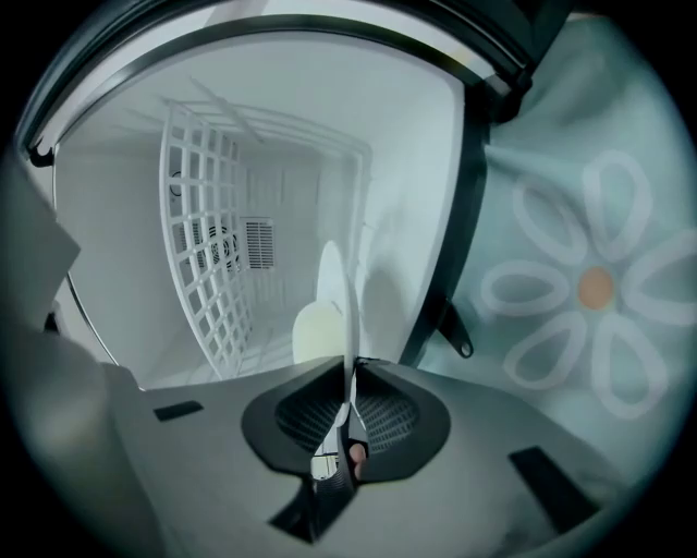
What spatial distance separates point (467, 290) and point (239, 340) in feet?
1.038

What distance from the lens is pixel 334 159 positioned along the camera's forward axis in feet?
0.757

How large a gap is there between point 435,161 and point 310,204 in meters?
0.207

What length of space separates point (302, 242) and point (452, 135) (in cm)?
25.5

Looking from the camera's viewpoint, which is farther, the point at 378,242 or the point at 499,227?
the point at 378,242

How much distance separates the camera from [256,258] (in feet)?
0.905

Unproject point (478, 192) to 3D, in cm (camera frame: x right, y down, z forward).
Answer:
(9.7, -6.2, 9.7)

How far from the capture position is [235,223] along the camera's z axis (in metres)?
0.233

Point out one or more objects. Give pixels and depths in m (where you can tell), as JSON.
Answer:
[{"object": "white wire rack", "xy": [212, 256]}, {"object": "food", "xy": [316, 331], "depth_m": 0.134}]

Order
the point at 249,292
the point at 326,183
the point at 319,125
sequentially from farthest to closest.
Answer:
the point at 249,292
the point at 326,183
the point at 319,125

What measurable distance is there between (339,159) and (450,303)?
0.256 m

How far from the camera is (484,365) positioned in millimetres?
97

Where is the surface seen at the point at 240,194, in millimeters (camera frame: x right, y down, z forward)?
(-179, -133, 224)

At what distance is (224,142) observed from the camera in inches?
5.47

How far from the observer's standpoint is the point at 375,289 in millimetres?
192

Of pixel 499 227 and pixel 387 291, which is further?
pixel 387 291

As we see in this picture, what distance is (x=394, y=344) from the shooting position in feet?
0.511

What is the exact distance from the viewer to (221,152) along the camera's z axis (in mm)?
141
